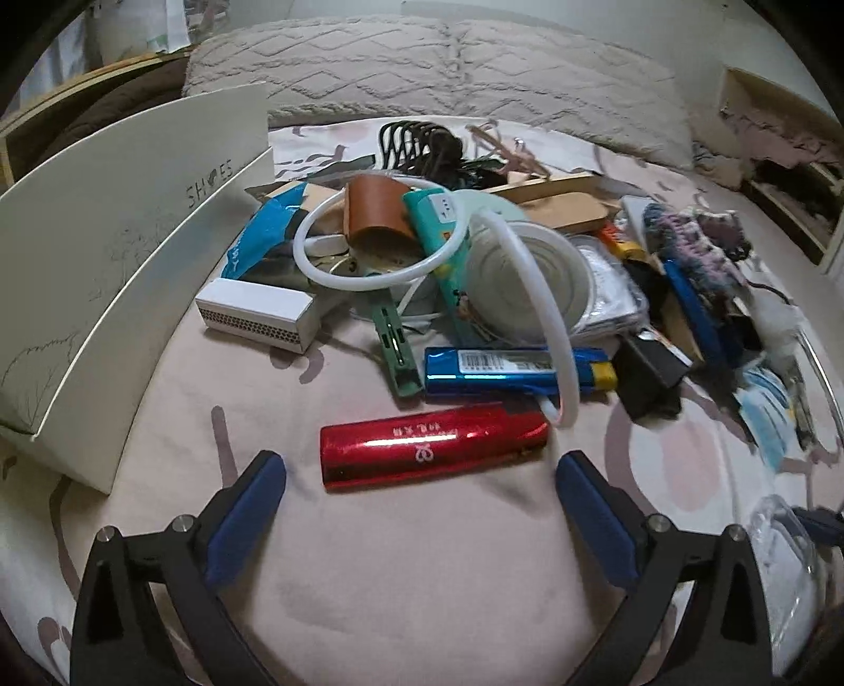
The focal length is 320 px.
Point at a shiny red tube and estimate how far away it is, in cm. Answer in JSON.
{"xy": [433, 446], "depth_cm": 10.0}
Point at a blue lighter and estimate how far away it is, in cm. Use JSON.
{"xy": [507, 370], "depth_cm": 11.8}
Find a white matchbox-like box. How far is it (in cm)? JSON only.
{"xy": [259, 314], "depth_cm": 12.2}
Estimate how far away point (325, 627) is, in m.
0.067
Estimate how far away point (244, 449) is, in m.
0.102
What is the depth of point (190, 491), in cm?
8.9
